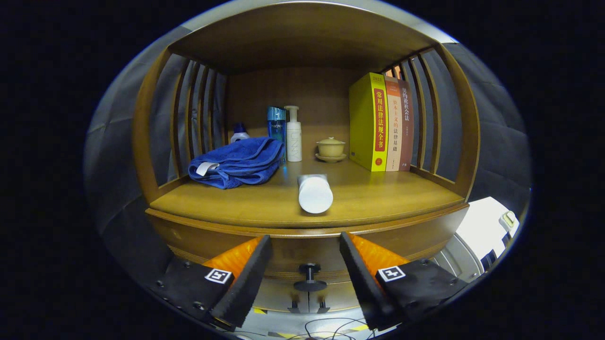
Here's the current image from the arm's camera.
From where the picture was taken, point (384, 176) is about 311 millimetres away.
From where the picture was taken, the white pump bottle at (293, 135) is about 454 millimetres away.
From where the picture was taken, the blue bottle at (276, 123) is about 414 millimetres away.
From where the picture was taken, the white tube at (315, 192) is about 175 millimetres away.
From where the picture was taken, the countertop at (378, 198) is about 215 millimetres away.
From where the picture was taken, the folded blue towel at (238, 162) is about 268 millimetres away.
